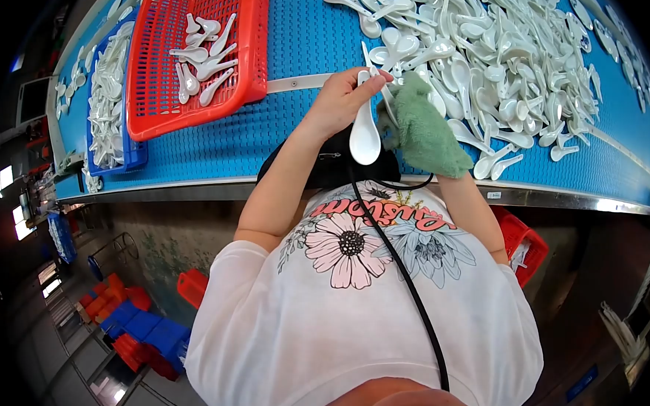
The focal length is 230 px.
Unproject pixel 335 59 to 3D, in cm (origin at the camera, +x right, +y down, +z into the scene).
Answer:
(2.0, -30.8, 41.5)

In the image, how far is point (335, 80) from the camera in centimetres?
24.7

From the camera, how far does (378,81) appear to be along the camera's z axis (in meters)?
0.24

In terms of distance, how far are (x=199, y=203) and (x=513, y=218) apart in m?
2.19

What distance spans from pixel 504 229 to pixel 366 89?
0.98 meters

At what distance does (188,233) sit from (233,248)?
187.4 cm

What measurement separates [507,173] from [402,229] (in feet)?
1.31

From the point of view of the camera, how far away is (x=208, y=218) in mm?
1766

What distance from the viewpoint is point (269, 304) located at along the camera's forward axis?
19.3 centimetres

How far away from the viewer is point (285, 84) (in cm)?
44.7

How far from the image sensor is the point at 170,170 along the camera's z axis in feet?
1.87

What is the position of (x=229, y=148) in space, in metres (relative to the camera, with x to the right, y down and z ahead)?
(-0.235, -0.136, 0.516)

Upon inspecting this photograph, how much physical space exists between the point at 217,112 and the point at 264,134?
180 mm

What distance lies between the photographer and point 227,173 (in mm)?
538

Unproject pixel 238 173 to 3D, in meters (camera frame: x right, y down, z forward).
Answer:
(-0.214, -0.073, 0.533)

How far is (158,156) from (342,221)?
0.65 metres

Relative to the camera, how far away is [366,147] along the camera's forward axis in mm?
297

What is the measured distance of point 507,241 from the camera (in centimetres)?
76.3
